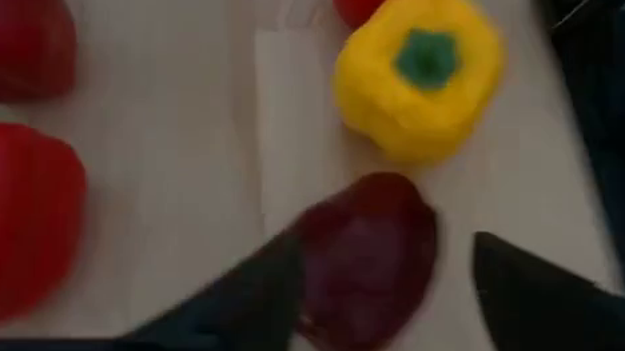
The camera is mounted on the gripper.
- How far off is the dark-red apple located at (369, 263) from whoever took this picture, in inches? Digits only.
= 6.3
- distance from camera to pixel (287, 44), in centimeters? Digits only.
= 26.6
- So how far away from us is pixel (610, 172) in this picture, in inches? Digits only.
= 9.9
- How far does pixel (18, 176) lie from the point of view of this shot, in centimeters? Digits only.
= 16.9
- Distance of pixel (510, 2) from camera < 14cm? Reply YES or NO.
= NO
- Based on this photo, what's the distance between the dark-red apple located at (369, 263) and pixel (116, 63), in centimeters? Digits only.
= 18.8
